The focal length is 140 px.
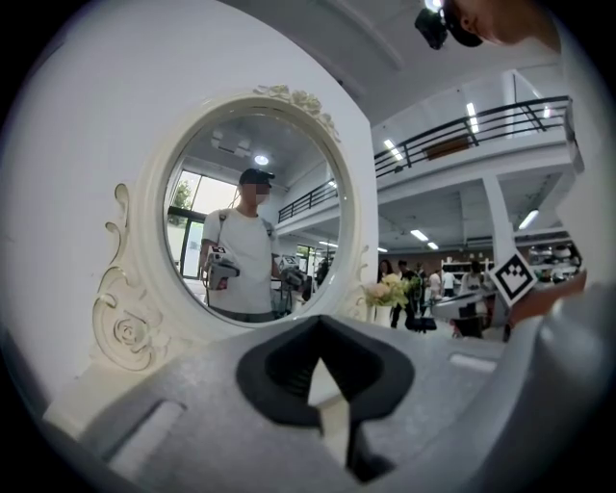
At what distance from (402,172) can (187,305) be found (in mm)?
3238

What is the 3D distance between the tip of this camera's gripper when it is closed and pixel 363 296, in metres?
0.46

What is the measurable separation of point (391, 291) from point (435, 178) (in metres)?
2.62

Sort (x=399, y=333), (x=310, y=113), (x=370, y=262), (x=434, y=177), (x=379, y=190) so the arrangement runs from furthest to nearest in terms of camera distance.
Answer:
1. (x=379, y=190)
2. (x=434, y=177)
3. (x=370, y=262)
4. (x=310, y=113)
5. (x=399, y=333)

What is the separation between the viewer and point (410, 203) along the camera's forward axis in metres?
2.63

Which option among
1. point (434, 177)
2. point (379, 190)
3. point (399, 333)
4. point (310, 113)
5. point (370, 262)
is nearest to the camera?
point (399, 333)

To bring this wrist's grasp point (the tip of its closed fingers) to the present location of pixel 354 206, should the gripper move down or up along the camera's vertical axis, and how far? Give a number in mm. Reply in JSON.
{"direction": "up", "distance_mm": 179}

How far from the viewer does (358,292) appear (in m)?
0.48

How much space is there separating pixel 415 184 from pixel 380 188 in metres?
0.70

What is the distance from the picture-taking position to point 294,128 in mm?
396

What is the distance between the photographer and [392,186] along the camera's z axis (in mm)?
2551

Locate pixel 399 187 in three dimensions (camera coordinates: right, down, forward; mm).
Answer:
(1669, -1089, 2434)

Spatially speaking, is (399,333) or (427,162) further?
(427,162)

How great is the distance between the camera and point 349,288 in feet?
1.46

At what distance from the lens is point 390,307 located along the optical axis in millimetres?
512

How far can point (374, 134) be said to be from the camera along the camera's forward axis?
3165mm

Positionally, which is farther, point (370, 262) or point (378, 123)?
point (378, 123)

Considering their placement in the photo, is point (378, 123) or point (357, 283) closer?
point (357, 283)

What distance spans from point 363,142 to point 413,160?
9.524 ft

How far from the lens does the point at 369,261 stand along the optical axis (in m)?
0.57

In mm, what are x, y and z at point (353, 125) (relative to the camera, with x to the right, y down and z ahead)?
(219, -631, 632)

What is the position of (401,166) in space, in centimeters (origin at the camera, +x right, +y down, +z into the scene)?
(187.9, -164.6, 256.5)

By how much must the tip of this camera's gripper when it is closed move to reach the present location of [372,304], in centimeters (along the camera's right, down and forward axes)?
(21.8, 17.7, 39.7)

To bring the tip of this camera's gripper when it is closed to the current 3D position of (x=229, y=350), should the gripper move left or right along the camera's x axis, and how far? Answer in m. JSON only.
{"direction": "left", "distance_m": 0.049}

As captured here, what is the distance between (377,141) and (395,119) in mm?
747

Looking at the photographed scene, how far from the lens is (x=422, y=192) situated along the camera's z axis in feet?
6.89

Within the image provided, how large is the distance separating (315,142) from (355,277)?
1.567ft
